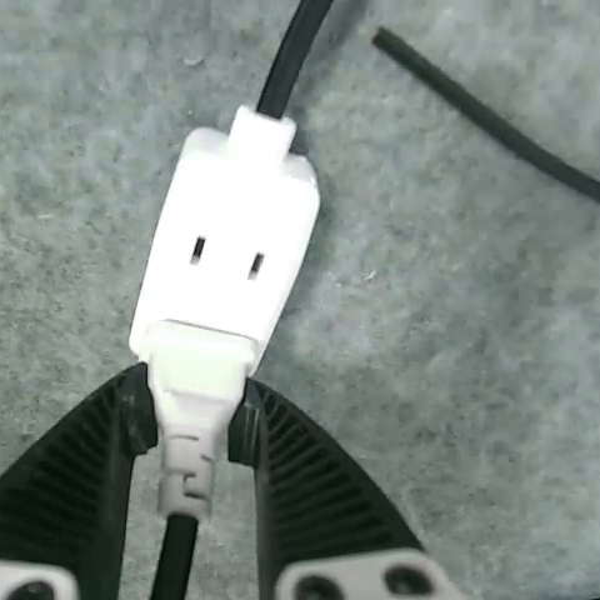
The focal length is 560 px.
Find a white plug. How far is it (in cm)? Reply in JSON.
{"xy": [236, 221], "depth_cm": 10.7}
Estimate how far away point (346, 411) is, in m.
0.148
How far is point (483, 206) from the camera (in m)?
0.120
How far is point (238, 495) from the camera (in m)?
0.166
